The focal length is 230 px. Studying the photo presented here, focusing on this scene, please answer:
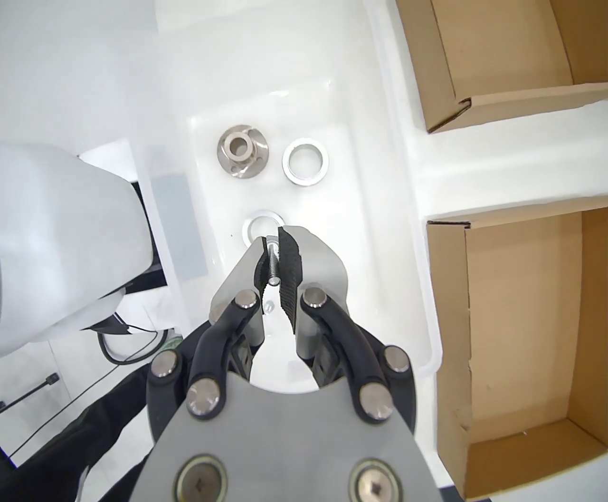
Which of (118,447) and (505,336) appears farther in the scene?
(118,447)

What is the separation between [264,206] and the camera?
263 mm

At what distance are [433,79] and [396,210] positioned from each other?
0.13 metres

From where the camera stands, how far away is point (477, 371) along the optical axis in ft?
0.89

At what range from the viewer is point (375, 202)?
0.26m

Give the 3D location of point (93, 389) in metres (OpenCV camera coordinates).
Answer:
(-1.036, 0.759, 1.144)

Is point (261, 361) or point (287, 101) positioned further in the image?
point (261, 361)

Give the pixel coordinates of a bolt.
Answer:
(272,267)

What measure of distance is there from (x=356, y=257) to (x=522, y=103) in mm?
214

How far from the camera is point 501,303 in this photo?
26.2 centimetres

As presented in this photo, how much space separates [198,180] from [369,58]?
0.23 meters

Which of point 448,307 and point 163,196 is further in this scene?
point 448,307

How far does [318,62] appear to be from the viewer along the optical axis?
239mm

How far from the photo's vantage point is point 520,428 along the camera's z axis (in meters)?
0.28

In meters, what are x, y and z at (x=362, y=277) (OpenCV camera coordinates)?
(0.082, 0.040, 0.268)

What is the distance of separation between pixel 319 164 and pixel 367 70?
11.5cm

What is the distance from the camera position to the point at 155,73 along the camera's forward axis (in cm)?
24.9

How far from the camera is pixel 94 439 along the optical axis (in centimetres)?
58.5
